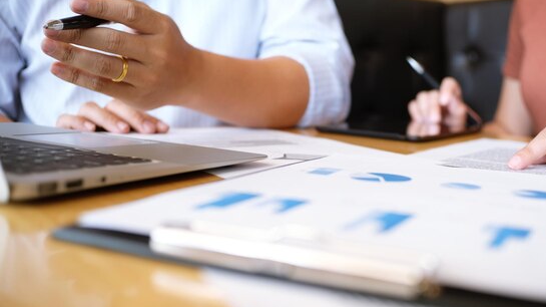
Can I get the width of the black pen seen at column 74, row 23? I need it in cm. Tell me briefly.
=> Maybe 0.9 cm.
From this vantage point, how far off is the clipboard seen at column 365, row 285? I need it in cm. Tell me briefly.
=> It's roughly 41.6 cm from the lens.
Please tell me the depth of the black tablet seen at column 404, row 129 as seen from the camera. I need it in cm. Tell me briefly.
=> Looks like 95.0 cm.
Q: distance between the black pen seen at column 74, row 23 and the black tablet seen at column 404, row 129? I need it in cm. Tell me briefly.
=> Roughly 41.7 cm.
